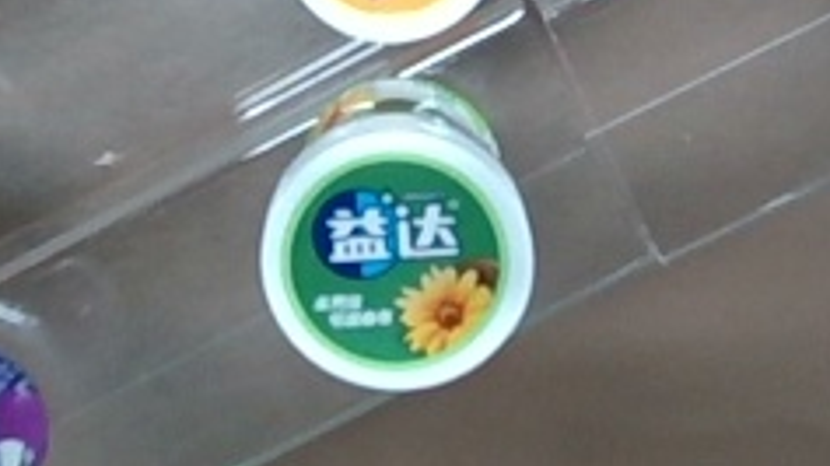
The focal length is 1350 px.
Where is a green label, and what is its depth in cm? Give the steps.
Position in the image: (393, 254)
Edge pixels: (289, 272), (498, 253)
Apparent size = √((498 − 289)² + (272 − 253)²) = 210 px
Real size ≈ 4.2 cm
Distance = focal length × real size / apparent size = 1350 × 4.2 / 210 = 27.0 cm
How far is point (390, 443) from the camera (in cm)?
52.4
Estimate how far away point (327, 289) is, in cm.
27.4
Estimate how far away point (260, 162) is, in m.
0.506
